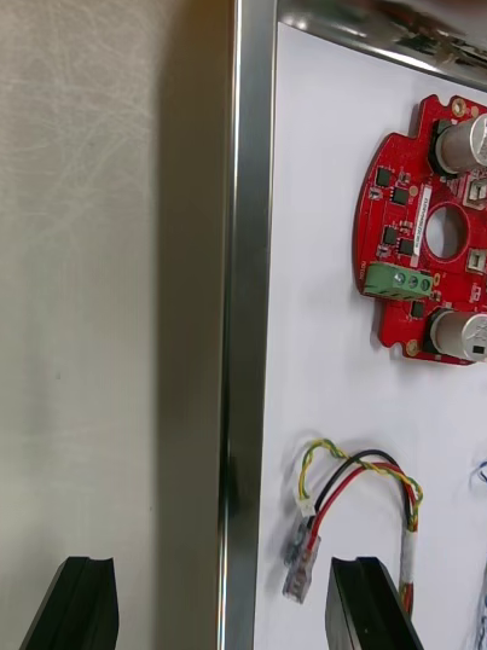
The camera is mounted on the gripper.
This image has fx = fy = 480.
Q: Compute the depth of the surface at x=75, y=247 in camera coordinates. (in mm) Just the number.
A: 119
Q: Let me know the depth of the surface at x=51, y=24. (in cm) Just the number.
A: 11.0
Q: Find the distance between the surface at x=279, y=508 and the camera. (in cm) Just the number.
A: 16.7
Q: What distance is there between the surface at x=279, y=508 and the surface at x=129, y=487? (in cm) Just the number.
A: 5.8
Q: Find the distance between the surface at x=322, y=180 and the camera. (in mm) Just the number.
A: 156
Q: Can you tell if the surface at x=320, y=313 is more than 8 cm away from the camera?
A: Yes
